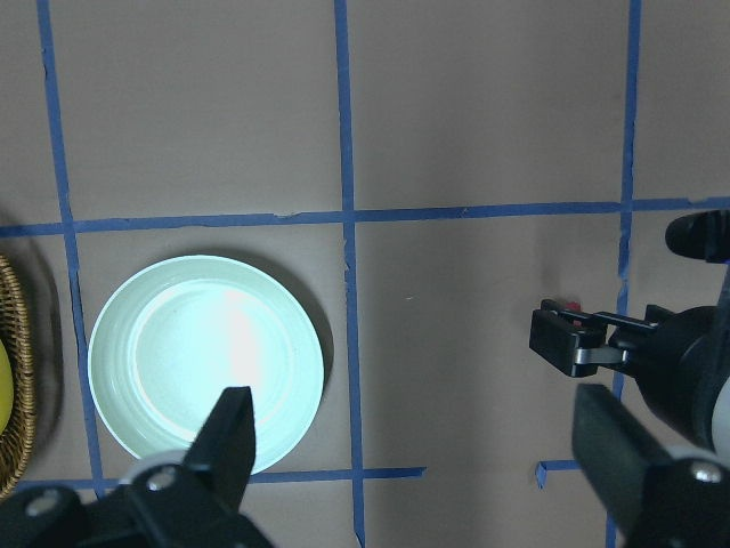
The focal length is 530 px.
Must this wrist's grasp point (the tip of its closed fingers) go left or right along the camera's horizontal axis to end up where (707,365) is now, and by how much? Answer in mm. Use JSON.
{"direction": "right", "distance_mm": 146}

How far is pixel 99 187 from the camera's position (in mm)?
444

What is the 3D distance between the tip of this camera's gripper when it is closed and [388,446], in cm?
35.0

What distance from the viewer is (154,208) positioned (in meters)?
0.448

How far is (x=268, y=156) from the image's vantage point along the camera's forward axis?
44.3 centimetres

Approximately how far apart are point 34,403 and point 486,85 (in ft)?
1.499

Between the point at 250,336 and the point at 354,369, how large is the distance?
95 mm

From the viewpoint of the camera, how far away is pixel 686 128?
1.472ft

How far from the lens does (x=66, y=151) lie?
439 mm

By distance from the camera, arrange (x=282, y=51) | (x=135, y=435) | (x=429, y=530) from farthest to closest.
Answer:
(x=429, y=530), (x=135, y=435), (x=282, y=51)

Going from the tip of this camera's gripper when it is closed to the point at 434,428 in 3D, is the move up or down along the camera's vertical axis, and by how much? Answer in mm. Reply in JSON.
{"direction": "down", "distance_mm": 104}

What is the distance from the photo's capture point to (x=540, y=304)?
47.0 centimetres

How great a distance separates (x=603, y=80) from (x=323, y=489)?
17.05 inches

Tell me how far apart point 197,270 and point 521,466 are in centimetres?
34.0

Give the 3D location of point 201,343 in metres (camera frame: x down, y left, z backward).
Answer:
(0.062, 0.150, -0.463)

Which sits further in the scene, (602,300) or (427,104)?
(602,300)

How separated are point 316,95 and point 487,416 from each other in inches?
12.49

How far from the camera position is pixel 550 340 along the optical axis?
347 millimetres

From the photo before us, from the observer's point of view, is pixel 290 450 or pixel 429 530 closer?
pixel 290 450

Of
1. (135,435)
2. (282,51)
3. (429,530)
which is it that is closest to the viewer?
(282,51)

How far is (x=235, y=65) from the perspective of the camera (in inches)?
16.98

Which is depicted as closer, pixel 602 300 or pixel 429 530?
pixel 602 300

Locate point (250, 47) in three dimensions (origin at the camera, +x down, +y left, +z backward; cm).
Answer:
(-18.1, 10.0, -42.9)

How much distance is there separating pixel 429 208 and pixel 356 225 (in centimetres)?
6.4

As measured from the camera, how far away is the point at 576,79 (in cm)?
44.0

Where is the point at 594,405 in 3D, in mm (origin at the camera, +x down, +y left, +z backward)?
(34, -55, -133)

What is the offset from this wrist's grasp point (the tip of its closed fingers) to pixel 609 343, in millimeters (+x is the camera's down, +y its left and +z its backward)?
(5, -131, -164)
